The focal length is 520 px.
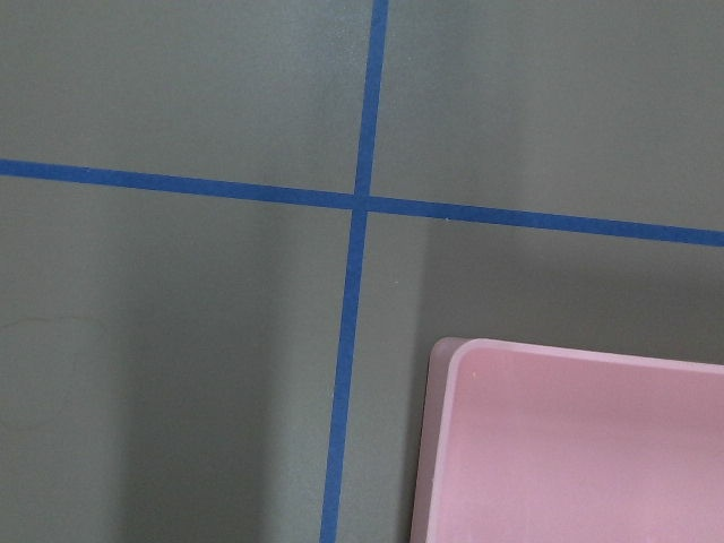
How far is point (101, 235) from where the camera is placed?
331mm

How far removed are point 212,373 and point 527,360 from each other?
0.202 metres

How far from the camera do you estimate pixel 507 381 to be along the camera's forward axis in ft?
1.099

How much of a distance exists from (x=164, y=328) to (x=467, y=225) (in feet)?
0.672

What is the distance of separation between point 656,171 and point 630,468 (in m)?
0.195

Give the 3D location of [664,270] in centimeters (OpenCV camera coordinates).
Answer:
(19.8, 0.1, 34.3)

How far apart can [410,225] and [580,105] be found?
13.8 centimetres

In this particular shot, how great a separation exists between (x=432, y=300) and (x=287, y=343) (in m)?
0.097

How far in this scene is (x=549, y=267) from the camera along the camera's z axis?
0.341 metres

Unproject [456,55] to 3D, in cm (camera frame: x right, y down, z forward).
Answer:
(6.1, -14.0, 34.2)

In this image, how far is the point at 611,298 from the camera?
0.342 meters

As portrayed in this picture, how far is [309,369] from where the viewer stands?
334mm

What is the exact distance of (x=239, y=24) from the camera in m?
0.338

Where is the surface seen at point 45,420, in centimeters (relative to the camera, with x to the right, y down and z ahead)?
(-19.9, 9.5, 32.8)

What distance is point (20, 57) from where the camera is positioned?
1.090ft

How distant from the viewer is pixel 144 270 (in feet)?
1.089

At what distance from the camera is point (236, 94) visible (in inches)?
13.24

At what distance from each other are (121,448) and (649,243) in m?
0.364
